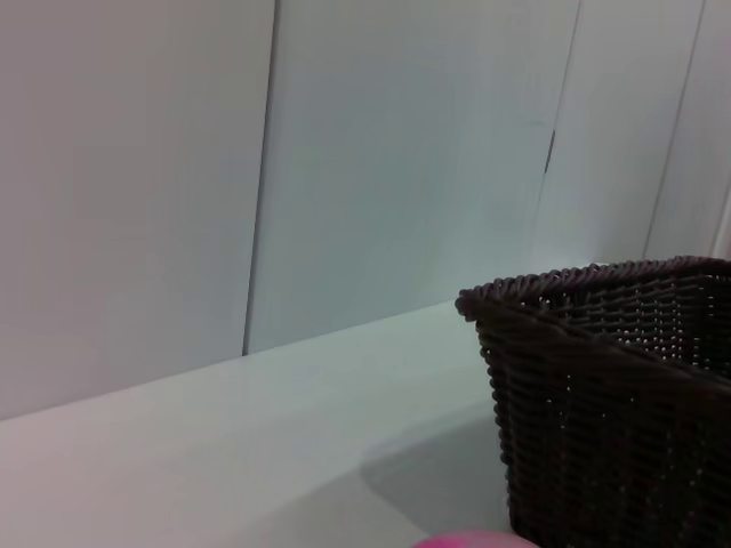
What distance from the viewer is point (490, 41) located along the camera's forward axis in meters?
0.643

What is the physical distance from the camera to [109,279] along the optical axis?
45.7 cm

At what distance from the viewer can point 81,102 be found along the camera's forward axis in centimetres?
40.5

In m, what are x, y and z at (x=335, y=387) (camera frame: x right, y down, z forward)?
(-0.018, 0.089, 0.556)

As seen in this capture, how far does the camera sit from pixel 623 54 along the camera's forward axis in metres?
0.821

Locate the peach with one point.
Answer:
(474, 539)

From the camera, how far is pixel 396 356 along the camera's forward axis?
631mm

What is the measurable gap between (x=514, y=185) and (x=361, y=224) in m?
0.229

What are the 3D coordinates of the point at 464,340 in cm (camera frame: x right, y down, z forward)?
(10.6, 6.3, 69.0)

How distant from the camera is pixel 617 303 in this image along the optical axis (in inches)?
21.18

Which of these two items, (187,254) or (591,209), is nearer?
(187,254)

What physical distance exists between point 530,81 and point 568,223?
0.753 ft

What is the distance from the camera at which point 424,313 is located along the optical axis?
2.414 feet

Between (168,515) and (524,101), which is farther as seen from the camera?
(524,101)

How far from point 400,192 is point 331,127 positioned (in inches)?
4.40

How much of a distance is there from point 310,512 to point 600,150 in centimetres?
63.3

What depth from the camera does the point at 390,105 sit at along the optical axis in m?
0.581

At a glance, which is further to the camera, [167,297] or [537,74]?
[537,74]
